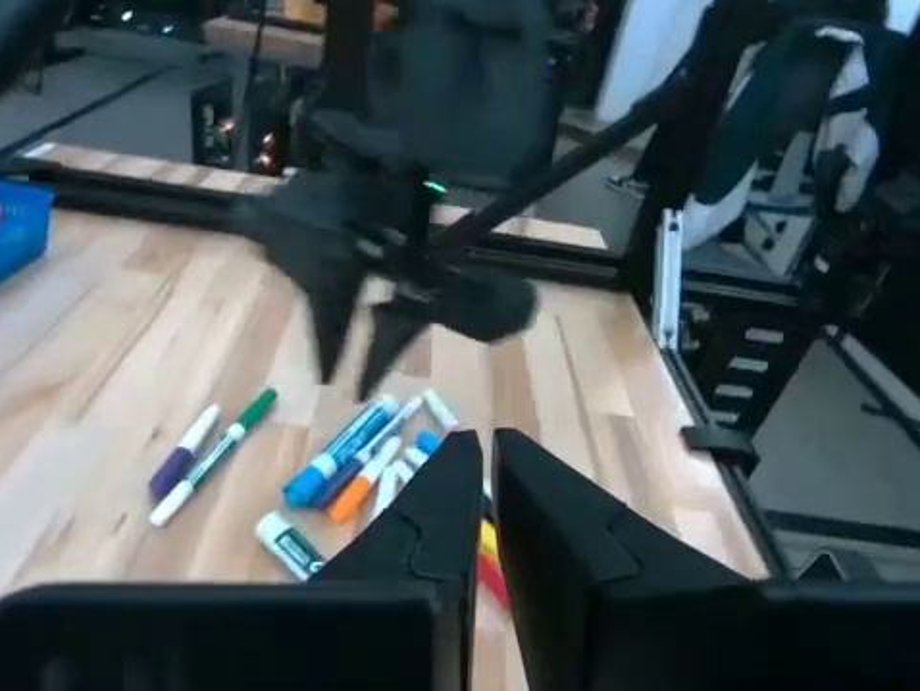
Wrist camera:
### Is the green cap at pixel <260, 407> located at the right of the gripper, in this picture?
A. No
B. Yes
A. No

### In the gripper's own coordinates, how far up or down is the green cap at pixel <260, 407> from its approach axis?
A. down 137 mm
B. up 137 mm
A. down 137 mm

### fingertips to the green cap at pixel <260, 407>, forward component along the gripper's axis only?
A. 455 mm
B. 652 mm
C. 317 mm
C. 317 mm

